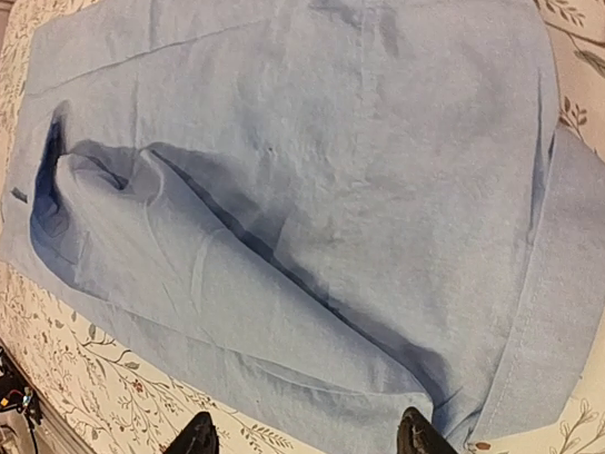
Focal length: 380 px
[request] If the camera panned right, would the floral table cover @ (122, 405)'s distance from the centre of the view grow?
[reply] yes
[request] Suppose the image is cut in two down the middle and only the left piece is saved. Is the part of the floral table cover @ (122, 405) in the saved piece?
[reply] yes
